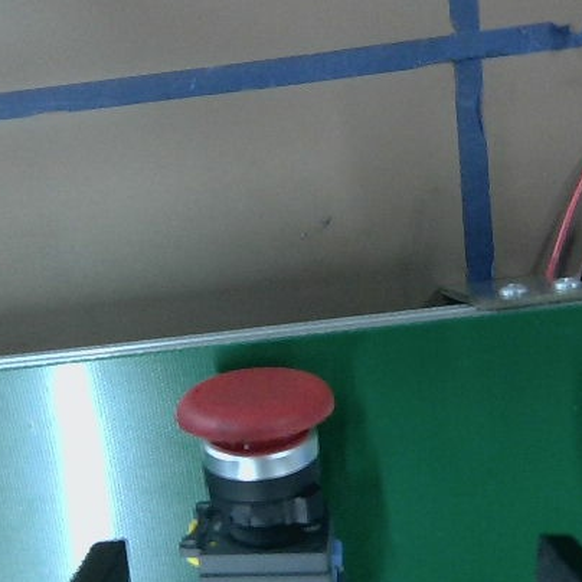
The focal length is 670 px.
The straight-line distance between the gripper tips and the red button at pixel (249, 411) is 3.8 centimeters.
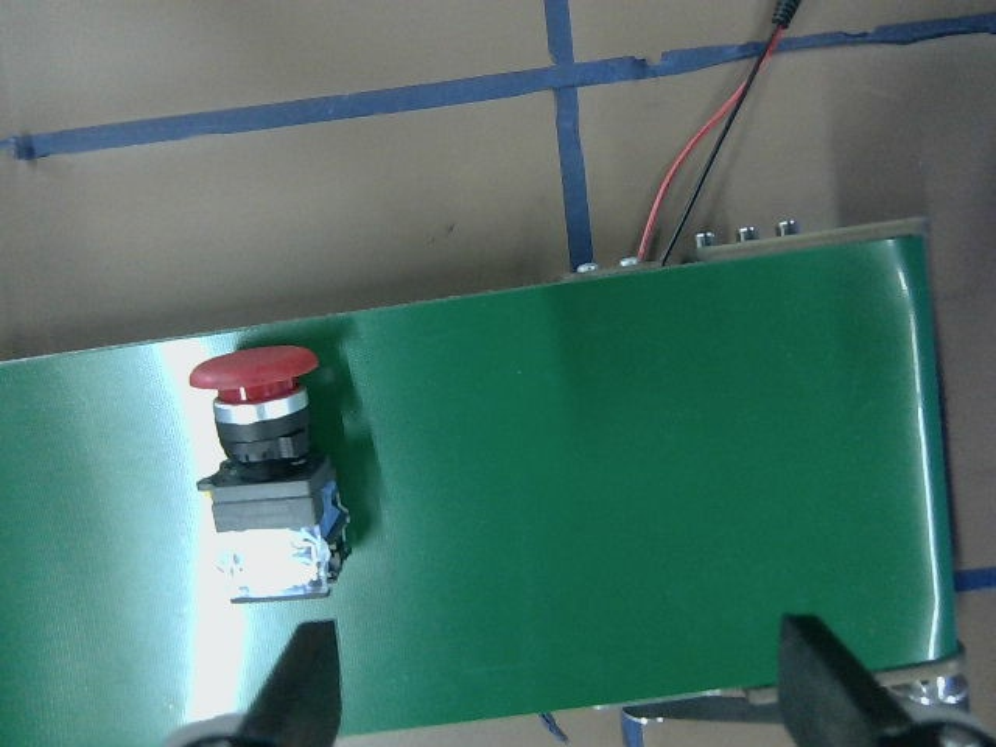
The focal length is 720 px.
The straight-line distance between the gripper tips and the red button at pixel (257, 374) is 12.7 centimeters.
